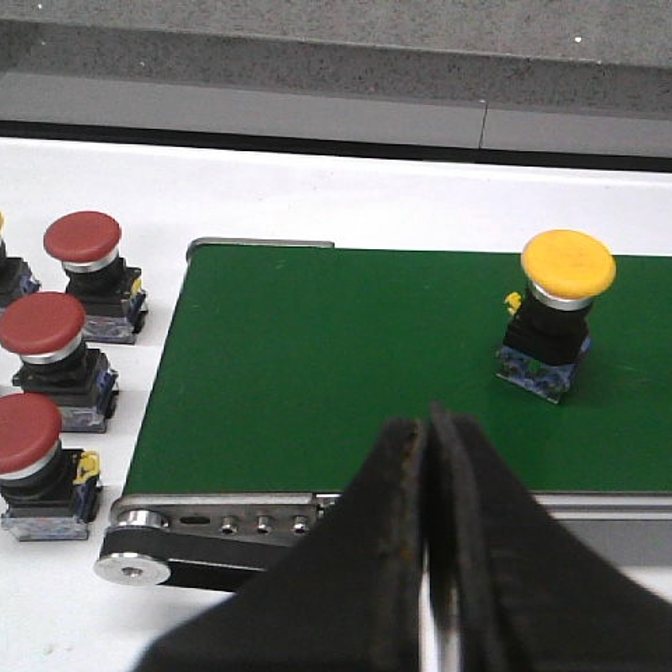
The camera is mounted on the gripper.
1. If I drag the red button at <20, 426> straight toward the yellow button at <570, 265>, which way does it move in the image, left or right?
right
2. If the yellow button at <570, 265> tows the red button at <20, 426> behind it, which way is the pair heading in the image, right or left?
right
